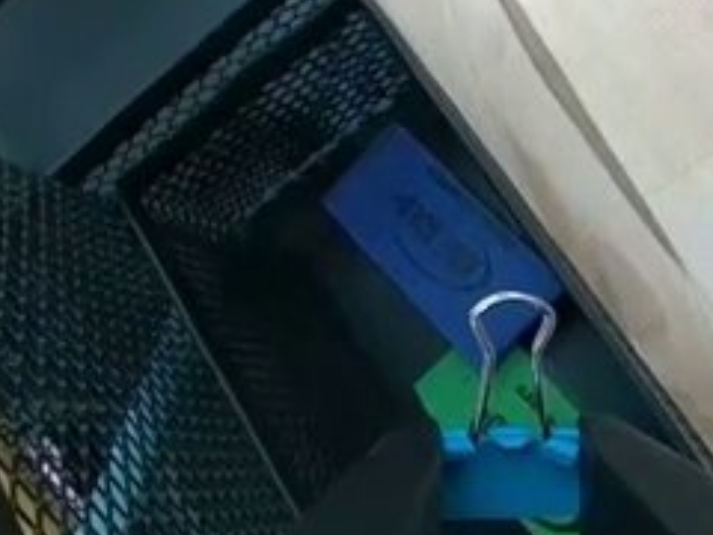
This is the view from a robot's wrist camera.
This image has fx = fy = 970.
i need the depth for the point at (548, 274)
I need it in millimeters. 163 mm.
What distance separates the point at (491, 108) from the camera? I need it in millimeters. 190 mm.
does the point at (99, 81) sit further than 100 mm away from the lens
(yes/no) Yes.
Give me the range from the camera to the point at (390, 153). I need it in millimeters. 177 mm.
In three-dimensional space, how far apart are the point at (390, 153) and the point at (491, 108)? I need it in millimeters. 27 mm.
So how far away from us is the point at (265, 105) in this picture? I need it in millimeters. 166 mm.
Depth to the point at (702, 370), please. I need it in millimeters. 167 mm.
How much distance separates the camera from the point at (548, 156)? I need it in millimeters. 184 mm.
